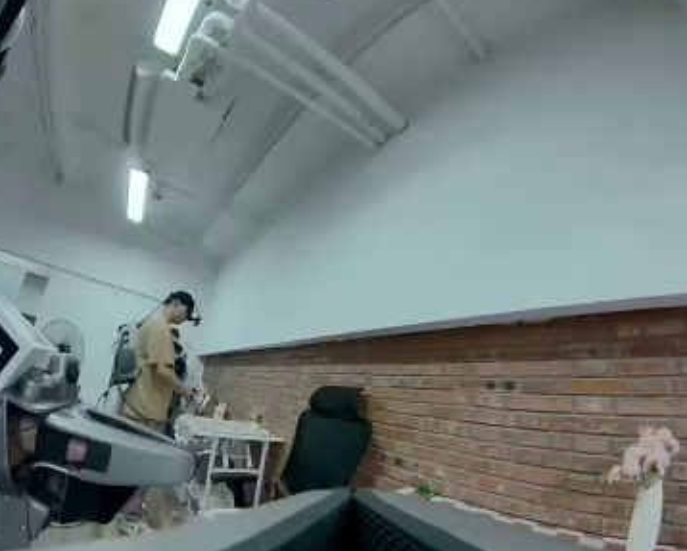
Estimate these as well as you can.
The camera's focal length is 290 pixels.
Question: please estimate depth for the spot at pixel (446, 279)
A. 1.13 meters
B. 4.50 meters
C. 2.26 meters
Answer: A. 1.13 meters

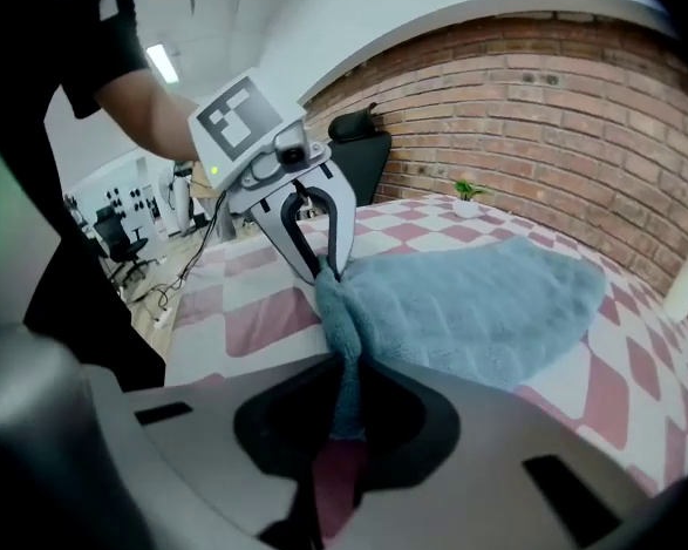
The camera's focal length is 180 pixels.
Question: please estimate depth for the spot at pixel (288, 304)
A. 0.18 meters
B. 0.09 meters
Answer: A. 0.18 meters

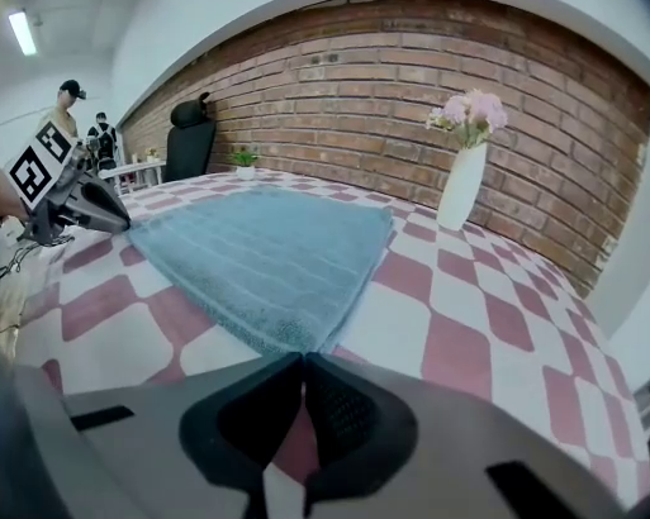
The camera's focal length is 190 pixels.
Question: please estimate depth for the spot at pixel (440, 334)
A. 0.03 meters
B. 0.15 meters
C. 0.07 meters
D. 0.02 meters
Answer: B. 0.15 meters

